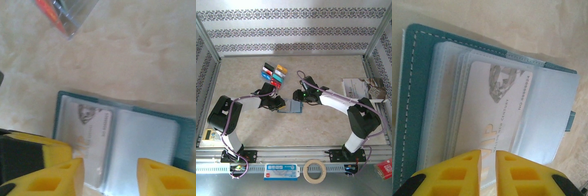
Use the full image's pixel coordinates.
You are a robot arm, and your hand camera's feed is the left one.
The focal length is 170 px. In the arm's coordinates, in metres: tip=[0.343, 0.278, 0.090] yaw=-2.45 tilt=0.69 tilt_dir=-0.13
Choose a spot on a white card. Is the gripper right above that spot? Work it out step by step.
White card: at (95, 135)
Where the gripper would land: (149, 142)
Offset right in the image ≈ -0.056 m
Offset up in the image ≈ 0.003 m
Image right, in the arm's axes = (cos(yaw), sin(yaw)) = (cos(-2.45), sin(-2.45)) = (-0.770, -0.638)
Image up, in the arm's axes = (-sin(yaw), cos(yaw)) = (0.638, -0.770)
Move = offset right × image right + offset up × image up = -0.056 × (-0.770, -0.638) + 0.003 × (0.638, -0.770) = (0.045, 0.033) m
New position = tip + move = (0.343, 0.278) + (0.045, 0.033) = (0.388, 0.311) m
Distance to move = √(0.045² + 0.033²) = 0.056 m
Lined up (within 0.02 m)? 0.056 ≥ 0.02, so no
